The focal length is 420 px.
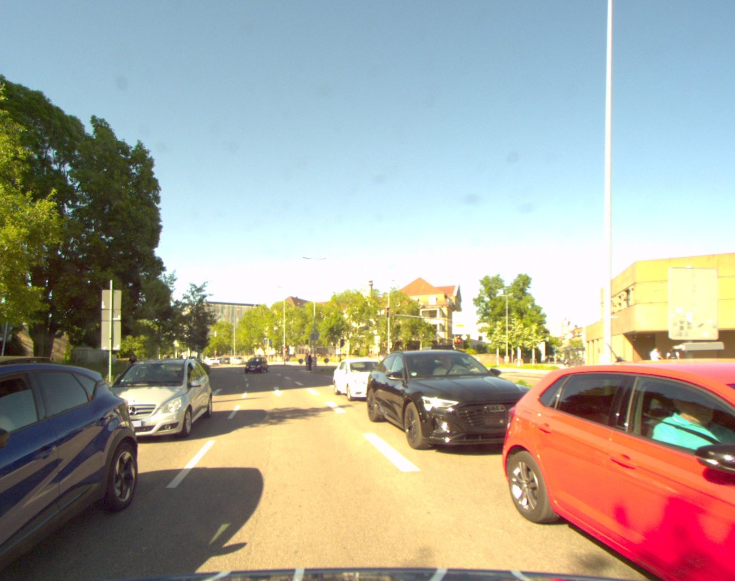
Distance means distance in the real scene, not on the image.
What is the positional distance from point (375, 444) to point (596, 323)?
44.9 m

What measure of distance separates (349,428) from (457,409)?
12.4 ft

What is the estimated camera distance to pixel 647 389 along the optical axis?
319 centimetres

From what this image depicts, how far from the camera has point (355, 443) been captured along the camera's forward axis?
7723mm

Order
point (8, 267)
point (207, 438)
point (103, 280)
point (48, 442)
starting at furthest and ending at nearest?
point (103, 280) > point (207, 438) > point (8, 267) > point (48, 442)

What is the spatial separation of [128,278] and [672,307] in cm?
3065

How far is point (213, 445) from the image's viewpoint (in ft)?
24.3

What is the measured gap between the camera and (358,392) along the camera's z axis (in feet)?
44.2

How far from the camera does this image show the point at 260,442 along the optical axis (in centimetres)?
778

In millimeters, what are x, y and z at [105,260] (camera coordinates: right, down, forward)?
(-17599, -2123, 26216)

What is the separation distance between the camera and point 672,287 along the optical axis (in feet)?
34.7

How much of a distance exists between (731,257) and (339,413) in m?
29.8

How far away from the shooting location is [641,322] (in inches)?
1228

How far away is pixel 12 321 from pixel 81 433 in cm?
516

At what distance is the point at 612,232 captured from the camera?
13.2 m

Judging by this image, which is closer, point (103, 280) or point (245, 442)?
point (245, 442)

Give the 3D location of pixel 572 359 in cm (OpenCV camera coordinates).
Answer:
(2895, 1044, 6628)

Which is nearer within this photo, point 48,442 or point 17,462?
point 17,462

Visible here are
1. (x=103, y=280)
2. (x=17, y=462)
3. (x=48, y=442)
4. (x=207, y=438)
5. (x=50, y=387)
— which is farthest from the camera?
(x=103, y=280)

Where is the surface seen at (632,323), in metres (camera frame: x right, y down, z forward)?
(17.91, 2.62, 32.68)

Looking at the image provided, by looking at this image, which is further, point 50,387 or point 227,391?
point 227,391

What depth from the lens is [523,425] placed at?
160 inches

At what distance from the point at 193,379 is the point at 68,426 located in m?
6.16
